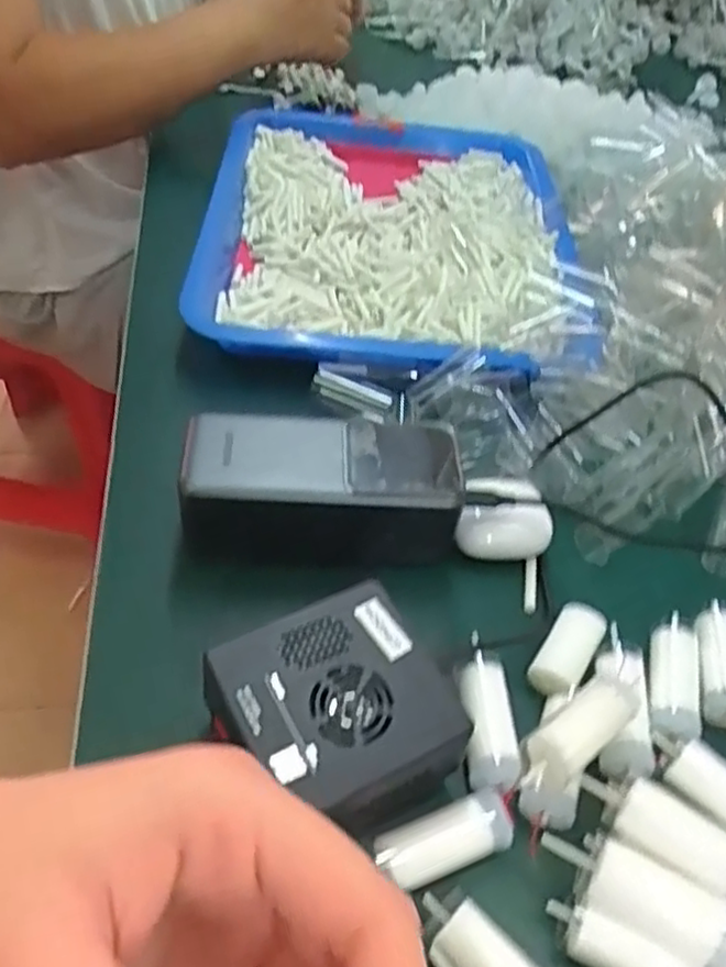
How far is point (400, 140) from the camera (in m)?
0.54
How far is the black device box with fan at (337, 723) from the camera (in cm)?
28.1
